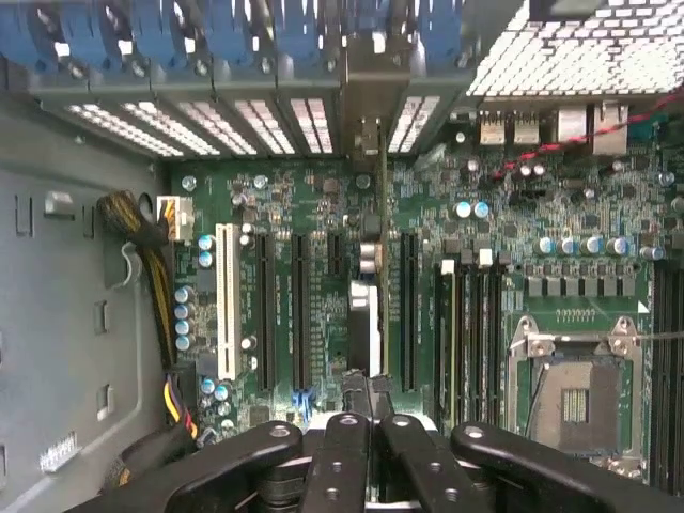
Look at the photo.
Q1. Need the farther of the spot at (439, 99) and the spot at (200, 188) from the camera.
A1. spot at (200, 188)

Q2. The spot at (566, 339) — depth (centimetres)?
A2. 23.1

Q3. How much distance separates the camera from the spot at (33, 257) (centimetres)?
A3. 14.6

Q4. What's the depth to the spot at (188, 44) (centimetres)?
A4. 12.5

